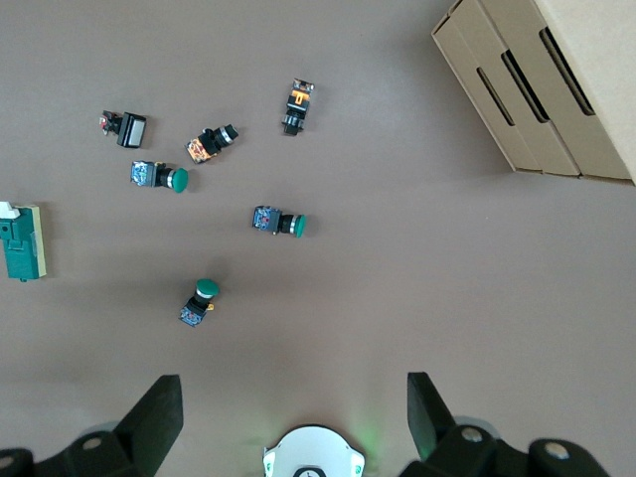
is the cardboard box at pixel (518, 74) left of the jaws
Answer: no
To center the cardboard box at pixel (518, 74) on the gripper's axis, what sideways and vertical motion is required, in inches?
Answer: 8.9in to the right; 8.2in up
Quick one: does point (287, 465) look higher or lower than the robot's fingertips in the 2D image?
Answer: lower
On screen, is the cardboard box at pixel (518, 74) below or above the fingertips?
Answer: above
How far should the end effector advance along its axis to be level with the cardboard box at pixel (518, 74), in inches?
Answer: 10.7in
